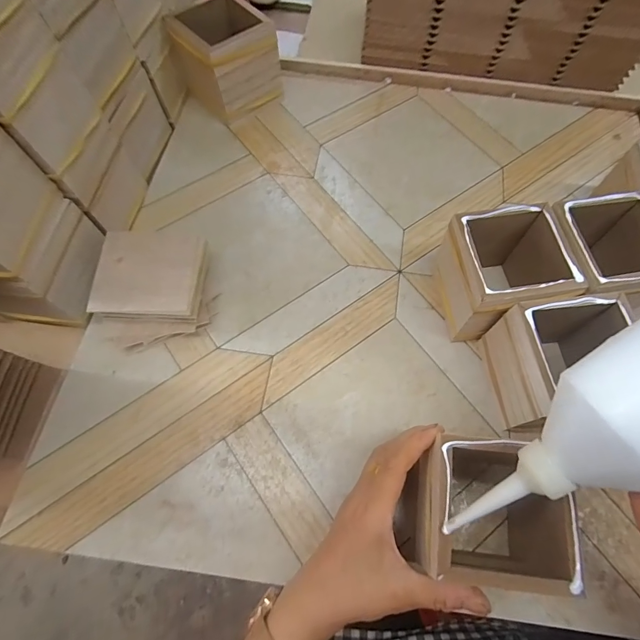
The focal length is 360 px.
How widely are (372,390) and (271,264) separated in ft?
0.57

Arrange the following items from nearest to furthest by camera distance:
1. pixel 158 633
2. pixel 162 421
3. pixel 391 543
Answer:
pixel 391 543, pixel 162 421, pixel 158 633

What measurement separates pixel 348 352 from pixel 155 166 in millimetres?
327

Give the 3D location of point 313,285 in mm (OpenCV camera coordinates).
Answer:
(-5, -35, 389)

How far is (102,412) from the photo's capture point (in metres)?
0.34

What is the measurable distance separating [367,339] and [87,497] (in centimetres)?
27.7

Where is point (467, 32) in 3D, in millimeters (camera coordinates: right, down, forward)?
(182, -349, 458)

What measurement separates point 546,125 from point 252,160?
382 mm

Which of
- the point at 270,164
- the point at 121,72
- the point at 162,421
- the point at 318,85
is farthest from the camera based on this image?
the point at 318,85

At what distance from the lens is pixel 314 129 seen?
1.595 feet

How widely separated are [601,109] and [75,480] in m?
0.74

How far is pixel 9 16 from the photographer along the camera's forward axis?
0.942 ft

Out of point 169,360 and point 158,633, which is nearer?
point 169,360

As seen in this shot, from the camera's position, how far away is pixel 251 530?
292 millimetres

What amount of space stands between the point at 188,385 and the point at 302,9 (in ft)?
1.99

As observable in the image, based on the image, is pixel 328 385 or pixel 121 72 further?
pixel 121 72

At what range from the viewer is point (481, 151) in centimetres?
46.1

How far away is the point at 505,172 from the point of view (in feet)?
1.46

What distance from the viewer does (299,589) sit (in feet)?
0.78

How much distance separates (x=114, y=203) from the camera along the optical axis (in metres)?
0.41

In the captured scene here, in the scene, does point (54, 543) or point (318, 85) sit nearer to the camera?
point (54, 543)

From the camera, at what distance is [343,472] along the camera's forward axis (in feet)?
1.02

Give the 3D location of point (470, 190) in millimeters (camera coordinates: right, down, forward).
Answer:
(183, -155, 438)
